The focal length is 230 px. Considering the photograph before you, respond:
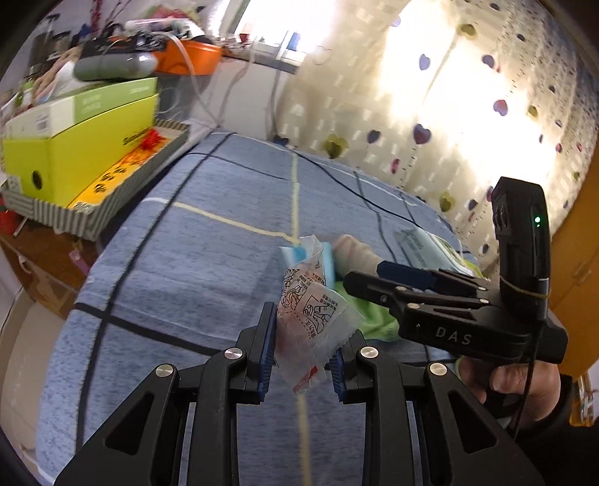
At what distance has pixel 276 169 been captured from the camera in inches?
16.71

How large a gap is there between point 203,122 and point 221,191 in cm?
39.7

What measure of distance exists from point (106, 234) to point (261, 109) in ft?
1.715

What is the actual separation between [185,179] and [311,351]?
0.948 feet

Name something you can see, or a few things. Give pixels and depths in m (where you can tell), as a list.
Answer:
- bed (187,262): 0.198 m
- crinkly clear plastic packet (313,318)

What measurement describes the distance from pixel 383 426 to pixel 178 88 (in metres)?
0.616

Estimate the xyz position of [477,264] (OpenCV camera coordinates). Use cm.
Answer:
(52.6, 4.0, 52.3)

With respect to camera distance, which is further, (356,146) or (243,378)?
(356,146)

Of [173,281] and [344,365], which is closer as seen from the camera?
[344,365]

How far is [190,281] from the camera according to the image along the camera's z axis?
0.606 feet

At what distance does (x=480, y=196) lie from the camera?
614 millimetres

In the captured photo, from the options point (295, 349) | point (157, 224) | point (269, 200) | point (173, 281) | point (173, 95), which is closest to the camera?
point (295, 349)

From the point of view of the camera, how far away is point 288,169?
446 mm

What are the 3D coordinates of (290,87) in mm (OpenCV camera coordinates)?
(-18, -402, 463)

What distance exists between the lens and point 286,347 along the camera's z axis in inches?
3.99

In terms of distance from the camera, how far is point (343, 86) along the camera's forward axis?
1.434 ft

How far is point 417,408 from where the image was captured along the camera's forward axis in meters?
0.061

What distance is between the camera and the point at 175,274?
182mm
